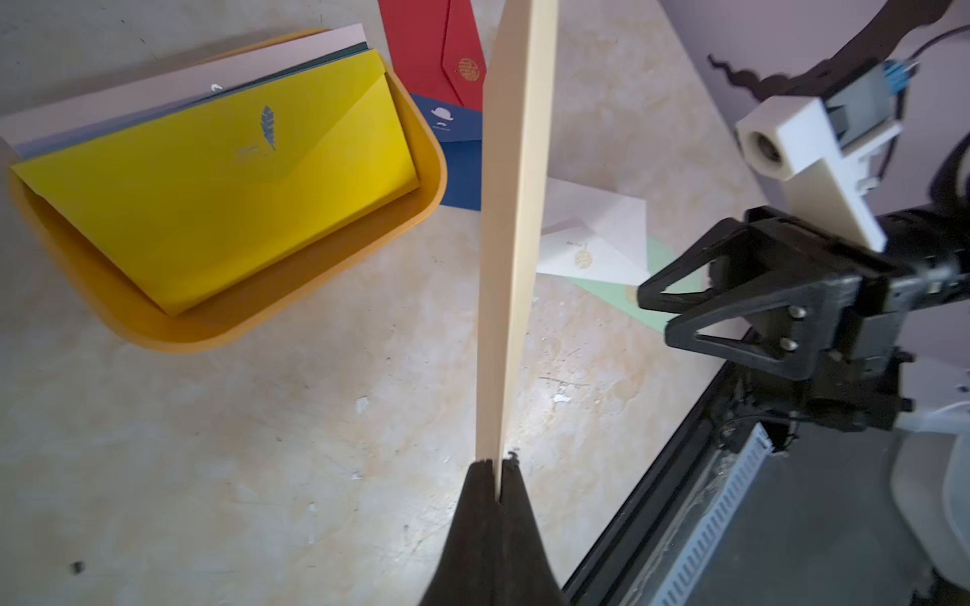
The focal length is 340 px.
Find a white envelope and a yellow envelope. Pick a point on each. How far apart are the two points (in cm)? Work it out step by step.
White envelope: pixel (594, 221), depth ≈ 42.6 cm
Yellow envelope: pixel (197, 194), depth ≈ 22.3 cm
Offset across the image ≈ 32.6 cm
Depth offset = 42.6 − 22.3 = 20.3 cm
Distance = √(offset across the image² + depth offset²) = √(32.6² + 20.3²) = 38.4 cm
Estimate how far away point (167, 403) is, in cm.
25.1
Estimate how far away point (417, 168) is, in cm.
32.2
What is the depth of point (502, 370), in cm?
8.4
